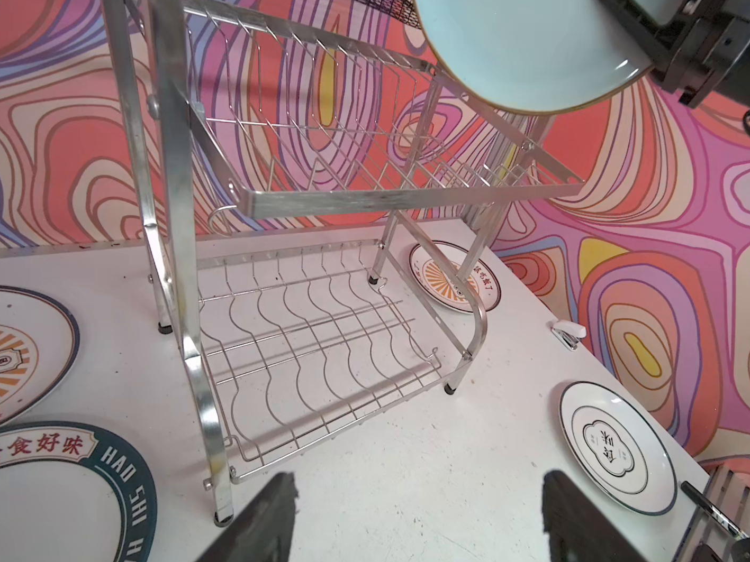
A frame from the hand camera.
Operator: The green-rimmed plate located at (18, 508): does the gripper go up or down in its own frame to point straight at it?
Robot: down
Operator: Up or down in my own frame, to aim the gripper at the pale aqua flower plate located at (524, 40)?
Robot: up
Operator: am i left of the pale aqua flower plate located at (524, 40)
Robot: yep
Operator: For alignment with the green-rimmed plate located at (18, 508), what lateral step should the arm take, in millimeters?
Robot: 321 millimeters to the left
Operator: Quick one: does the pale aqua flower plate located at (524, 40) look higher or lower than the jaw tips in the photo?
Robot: higher
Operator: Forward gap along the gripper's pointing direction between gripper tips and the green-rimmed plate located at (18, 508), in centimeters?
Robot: approximately 12.6 centimeters
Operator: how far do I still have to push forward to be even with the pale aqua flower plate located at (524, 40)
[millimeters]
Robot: approximately 244 millimeters
